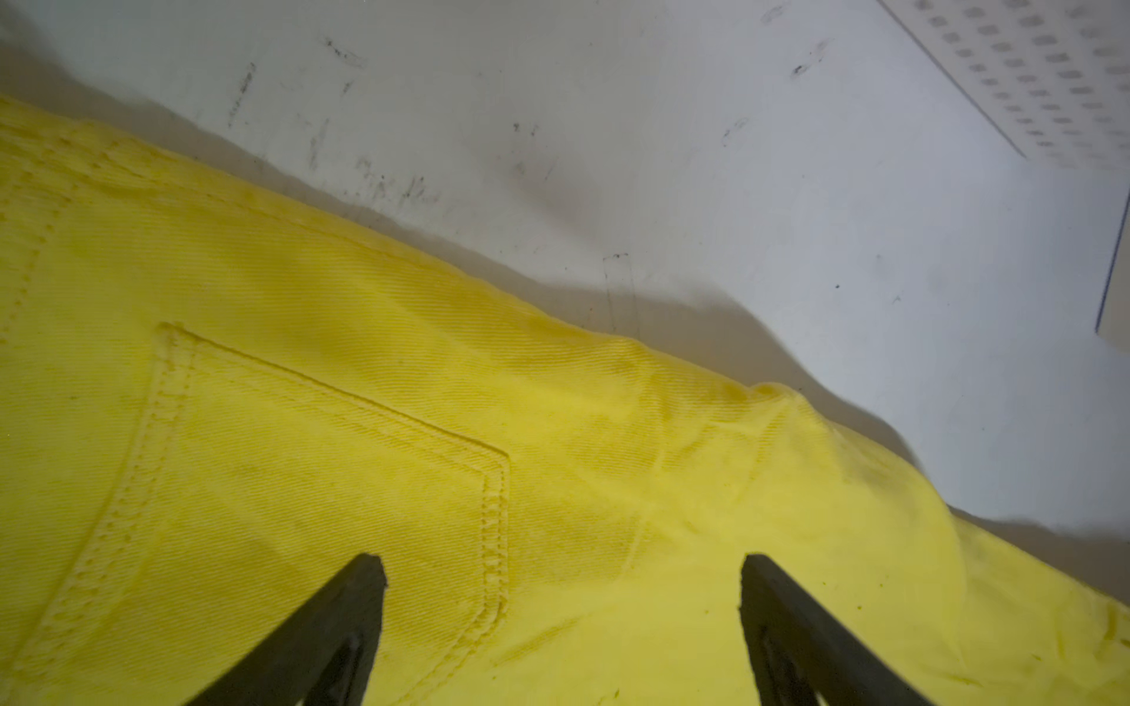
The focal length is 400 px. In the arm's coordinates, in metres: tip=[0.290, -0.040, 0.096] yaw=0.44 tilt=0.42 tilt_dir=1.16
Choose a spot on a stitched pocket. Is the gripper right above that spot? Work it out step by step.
Stitched pocket: pixel (276, 476)
Going straight down, the gripper lands at: (510, 451)
Offset right in the picture ≈ -0.082 m
Offset up in the picture ≈ 0.001 m
Picture right, in the arm's axes = (cos(yaw), sin(yaw)) = (cos(0.44), sin(0.44)) = (0.905, 0.426)
Picture up, in the arm's axes = (-sin(yaw), cos(yaw)) = (-0.426, 0.905)
Move = offset right × picture right + offset up × picture up = -0.082 × (0.905, 0.426) + 0.001 × (-0.426, 0.905) = (-0.075, -0.034) m
Goal = tip + move = (0.290, -0.040) + (-0.075, -0.034) = (0.215, -0.074) m
Length of the move = √((-0.075)² + (-0.034)²) = 0.082 m
Lined up (within 0.02 m)? 0.082 ≥ 0.02, so no
